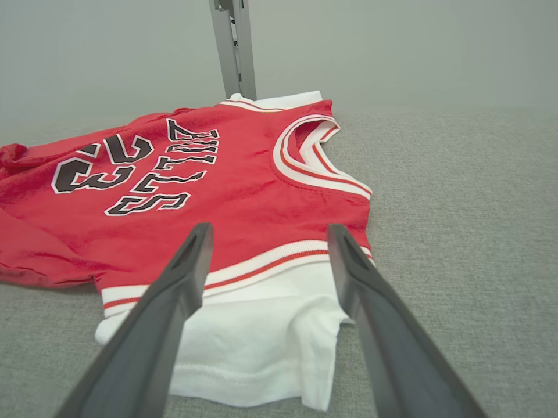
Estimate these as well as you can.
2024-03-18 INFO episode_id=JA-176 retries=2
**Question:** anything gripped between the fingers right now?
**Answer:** no, nothing gripped

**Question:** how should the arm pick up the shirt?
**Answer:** pinch a fabric fold, lift slowly

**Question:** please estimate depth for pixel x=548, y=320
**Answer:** Approximately 0.163 metres

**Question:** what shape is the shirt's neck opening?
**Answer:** rounded, like an oval

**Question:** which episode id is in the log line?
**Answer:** The episode id is JA-176.

